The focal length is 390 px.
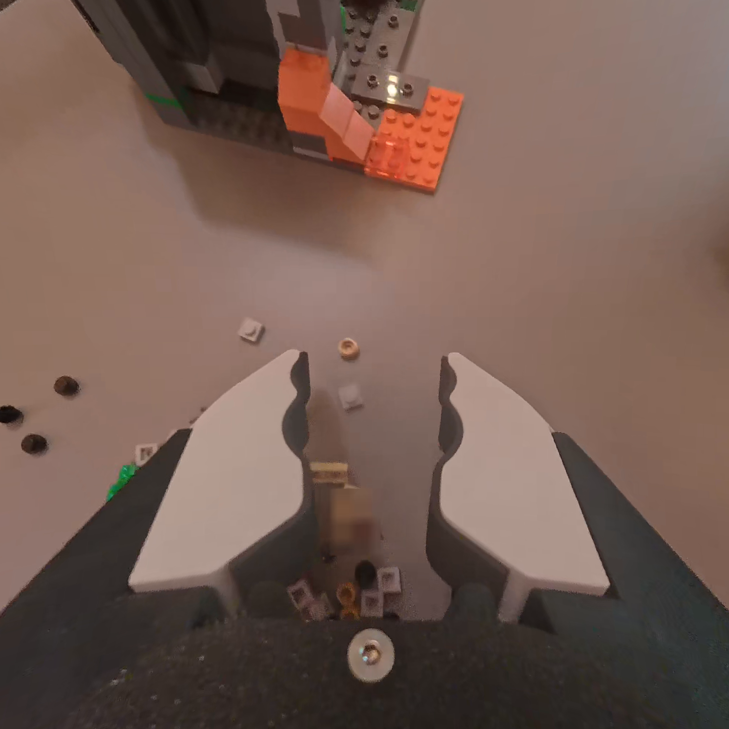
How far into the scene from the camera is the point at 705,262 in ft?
0.53

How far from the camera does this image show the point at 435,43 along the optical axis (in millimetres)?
192

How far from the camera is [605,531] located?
0.07 meters

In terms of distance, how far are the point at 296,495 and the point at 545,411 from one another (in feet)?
0.38

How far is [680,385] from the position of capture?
15.2 cm

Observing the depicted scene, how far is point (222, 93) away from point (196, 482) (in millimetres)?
184

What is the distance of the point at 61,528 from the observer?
0.507 feet

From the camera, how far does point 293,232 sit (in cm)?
17.6

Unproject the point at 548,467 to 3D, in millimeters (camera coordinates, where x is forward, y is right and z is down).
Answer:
(80, 39, 22)

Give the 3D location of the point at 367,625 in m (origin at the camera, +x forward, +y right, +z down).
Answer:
(0.050, 0.001, 0.035)

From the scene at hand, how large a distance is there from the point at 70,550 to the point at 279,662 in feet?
0.14

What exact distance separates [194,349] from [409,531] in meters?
0.11

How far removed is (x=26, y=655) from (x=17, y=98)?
0.25 m

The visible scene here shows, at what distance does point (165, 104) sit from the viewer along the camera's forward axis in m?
0.18

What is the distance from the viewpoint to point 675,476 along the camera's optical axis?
5.72 inches

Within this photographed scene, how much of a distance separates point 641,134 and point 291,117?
15.3 centimetres

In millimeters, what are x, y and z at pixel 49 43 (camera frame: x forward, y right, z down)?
(203, -150, -153)

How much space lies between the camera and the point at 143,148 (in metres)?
0.19
